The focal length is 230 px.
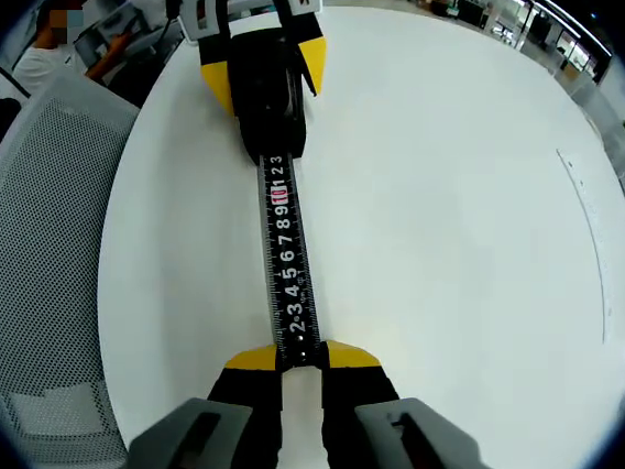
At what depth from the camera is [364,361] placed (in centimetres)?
8.1

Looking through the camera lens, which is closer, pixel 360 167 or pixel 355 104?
pixel 360 167

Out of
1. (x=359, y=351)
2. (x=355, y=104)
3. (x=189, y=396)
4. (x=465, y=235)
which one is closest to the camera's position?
(x=359, y=351)

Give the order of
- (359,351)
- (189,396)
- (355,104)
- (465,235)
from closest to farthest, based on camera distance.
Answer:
(359,351)
(189,396)
(465,235)
(355,104)

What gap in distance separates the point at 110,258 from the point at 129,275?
1.34 inches

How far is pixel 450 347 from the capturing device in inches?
4.71

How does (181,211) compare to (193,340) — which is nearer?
(193,340)

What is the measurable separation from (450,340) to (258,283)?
5.16 inches

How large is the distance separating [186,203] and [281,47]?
0.426 ft

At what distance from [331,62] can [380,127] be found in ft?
0.399

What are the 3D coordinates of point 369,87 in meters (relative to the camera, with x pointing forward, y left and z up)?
(0.198, -0.059, 0.149)

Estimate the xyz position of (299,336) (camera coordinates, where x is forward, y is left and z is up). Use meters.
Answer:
(0.115, 0.006, -0.054)

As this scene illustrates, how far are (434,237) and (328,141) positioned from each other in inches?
4.20

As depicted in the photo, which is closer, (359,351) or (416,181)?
(359,351)

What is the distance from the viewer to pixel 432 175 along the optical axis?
0.527ft

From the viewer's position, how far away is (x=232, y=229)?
15.1 centimetres

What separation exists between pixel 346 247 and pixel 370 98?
0.150 meters

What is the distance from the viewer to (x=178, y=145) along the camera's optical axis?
0.182m

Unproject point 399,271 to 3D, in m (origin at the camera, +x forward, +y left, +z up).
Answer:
(0.138, -0.055, -0.023)

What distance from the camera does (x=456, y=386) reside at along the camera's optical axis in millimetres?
109

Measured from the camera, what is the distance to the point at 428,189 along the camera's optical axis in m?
0.157

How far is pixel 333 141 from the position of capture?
0.173 m

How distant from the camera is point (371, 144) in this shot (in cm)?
17.1
